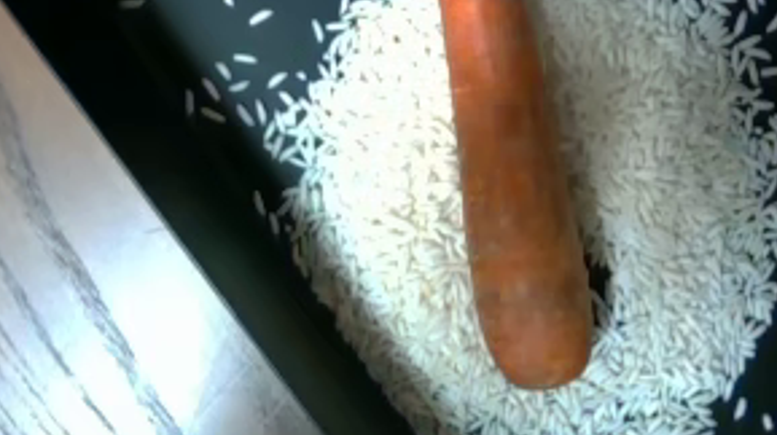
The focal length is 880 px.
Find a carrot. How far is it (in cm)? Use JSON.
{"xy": [522, 237], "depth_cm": 20.6}
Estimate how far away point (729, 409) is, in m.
0.24
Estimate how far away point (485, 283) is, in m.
0.21
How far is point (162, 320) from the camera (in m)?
0.25
